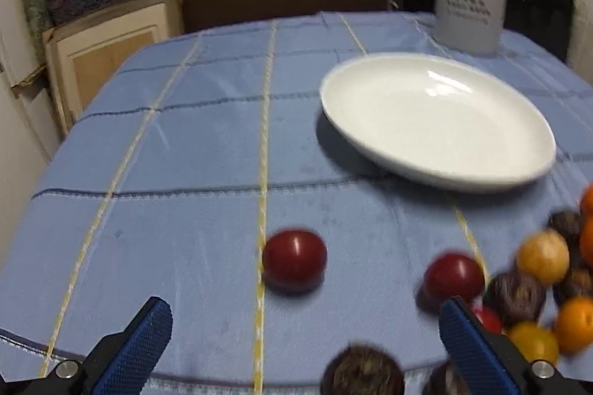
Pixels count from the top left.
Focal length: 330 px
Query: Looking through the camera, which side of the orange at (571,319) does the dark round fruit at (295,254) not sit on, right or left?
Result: Right
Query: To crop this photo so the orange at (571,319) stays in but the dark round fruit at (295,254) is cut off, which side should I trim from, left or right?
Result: Left
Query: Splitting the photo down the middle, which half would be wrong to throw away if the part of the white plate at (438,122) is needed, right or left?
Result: Right
